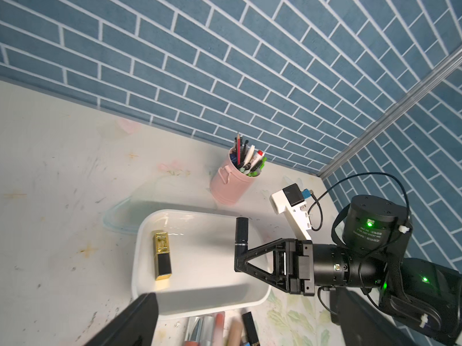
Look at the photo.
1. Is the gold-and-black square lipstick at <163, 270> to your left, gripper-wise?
Yes
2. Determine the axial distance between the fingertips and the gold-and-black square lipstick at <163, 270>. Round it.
Estimated 17 cm.
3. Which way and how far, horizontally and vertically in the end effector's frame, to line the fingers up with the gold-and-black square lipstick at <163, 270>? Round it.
You'd move 14 cm to the left and 18 cm down.
